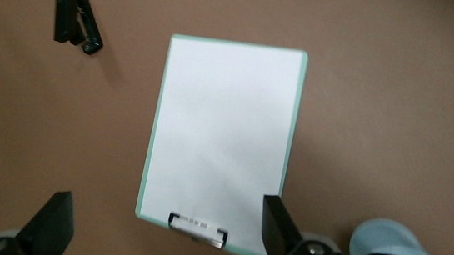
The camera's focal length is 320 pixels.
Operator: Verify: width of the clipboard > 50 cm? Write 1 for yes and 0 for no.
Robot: 0
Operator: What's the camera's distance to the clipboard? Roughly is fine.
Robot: ~50 cm
